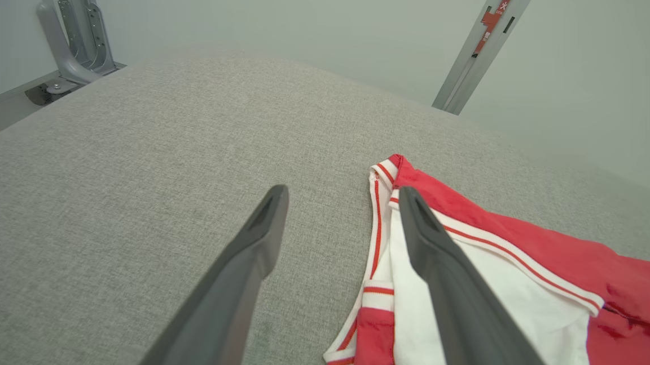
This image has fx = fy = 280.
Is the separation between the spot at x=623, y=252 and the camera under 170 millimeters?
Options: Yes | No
No
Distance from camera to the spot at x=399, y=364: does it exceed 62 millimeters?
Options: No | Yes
Yes
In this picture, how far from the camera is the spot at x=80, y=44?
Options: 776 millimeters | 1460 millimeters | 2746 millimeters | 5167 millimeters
776 millimeters
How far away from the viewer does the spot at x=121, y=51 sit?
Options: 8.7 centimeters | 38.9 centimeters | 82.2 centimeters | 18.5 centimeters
82.2 centimeters
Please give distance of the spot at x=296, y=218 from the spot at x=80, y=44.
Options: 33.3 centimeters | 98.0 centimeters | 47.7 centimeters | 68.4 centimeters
98.0 centimeters
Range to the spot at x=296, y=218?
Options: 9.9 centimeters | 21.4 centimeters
21.4 centimeters
